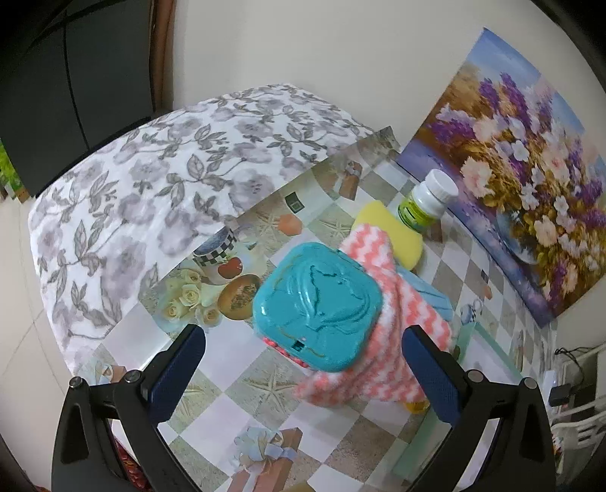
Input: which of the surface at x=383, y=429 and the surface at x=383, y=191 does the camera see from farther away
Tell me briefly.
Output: Farther: the surface at x=383, y=191
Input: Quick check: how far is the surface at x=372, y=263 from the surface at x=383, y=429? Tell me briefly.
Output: Roughly 18.9 cm.
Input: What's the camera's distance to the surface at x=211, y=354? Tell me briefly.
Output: It's roughly 19.8 cm from the lens.
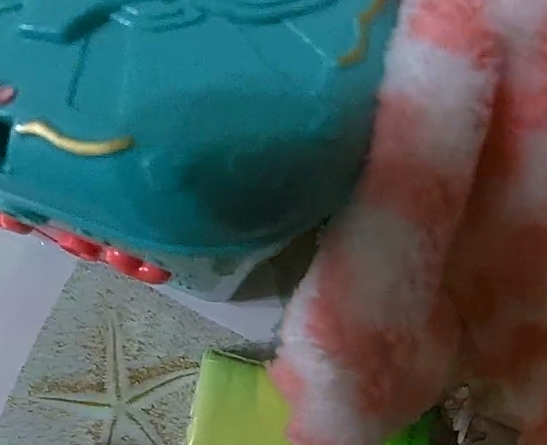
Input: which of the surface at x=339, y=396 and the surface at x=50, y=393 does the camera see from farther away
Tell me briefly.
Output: Farther: the surface at x=50, y=393
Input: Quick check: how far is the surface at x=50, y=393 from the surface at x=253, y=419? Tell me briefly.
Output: Roughly 6.3 cm.
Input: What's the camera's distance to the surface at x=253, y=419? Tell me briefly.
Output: It's roughly 9.6 cm from the lens.
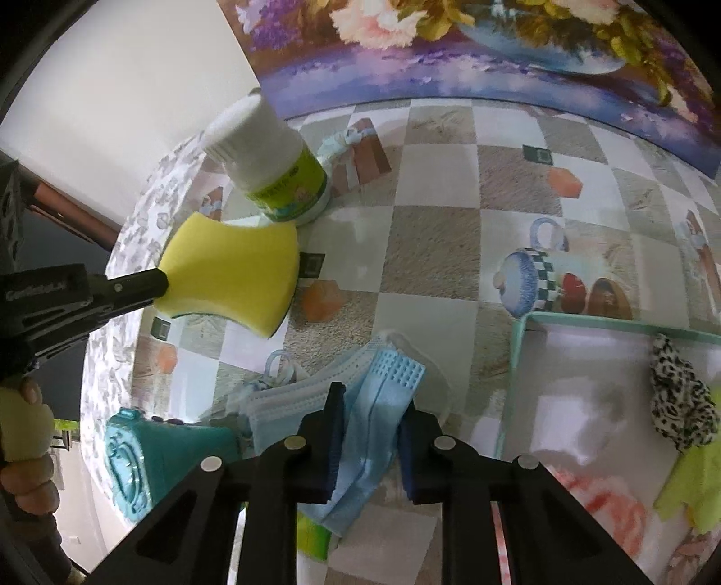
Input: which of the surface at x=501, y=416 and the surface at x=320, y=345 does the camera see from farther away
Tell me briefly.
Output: Farther: the surface at x=320, y=345
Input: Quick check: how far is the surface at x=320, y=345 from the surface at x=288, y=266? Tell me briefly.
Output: Roughly 5.6 cm.
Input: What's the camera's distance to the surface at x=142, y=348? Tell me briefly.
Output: It's roughly 22.0 cm from the lens.
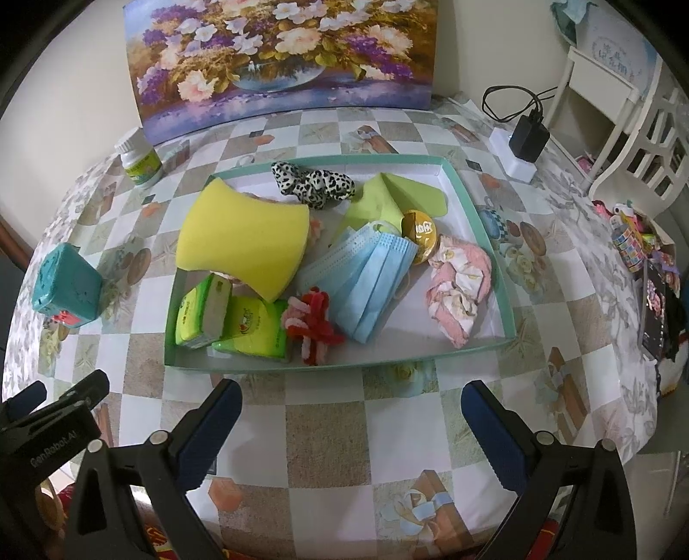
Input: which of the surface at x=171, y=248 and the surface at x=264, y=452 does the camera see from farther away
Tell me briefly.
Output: Farther: the surface at x=171, y=248
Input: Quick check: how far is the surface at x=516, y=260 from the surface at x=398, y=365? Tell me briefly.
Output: Roughly 18.3 cm.
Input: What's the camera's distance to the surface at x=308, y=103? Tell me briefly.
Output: It's roughly 38.4 cm from the lens.
